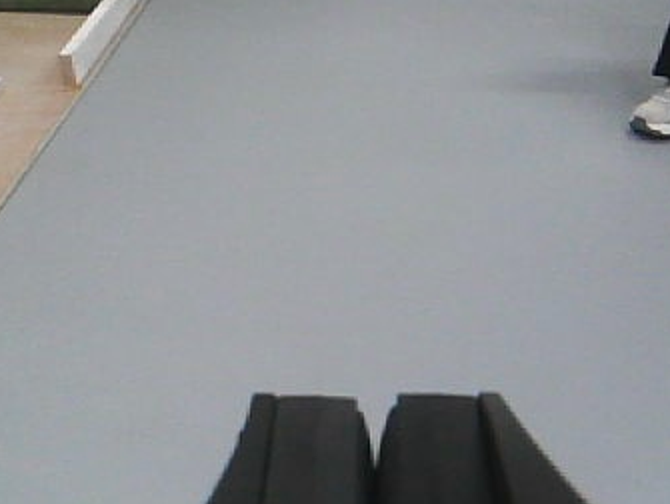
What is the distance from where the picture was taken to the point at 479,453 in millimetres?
126

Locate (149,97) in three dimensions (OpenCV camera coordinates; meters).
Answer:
(-0.440, -0.367, 2.349)

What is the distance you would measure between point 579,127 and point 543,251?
0.533m

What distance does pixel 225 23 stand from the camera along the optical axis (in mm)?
2750

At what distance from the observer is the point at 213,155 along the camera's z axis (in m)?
2.110

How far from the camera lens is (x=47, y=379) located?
152.7 centimetres

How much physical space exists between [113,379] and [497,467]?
57.50 inches

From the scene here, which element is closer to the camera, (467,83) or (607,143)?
(607,143)

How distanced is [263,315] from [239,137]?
63.9 cm

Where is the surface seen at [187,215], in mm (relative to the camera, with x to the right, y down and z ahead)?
(-285, -72, 1915)

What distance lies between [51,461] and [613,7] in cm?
216.0

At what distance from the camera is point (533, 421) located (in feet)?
4.702

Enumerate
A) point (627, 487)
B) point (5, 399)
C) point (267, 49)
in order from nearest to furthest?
1. point (627, 487)
2. point (5, 399)
3. point (267, 49)

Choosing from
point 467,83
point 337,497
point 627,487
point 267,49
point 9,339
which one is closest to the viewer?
point 337,497

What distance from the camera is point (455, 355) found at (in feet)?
5.152

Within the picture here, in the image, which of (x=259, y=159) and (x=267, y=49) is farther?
(x=267, y=49)

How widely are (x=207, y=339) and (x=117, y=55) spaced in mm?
1196

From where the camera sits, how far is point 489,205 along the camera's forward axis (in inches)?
76.52

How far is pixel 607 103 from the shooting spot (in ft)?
7.636

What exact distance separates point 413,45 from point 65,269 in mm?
1239

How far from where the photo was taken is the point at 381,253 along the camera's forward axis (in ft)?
5.926

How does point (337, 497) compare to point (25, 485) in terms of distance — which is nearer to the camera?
point (337, 497)

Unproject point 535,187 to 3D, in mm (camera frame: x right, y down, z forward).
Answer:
(407, -132, 2002)
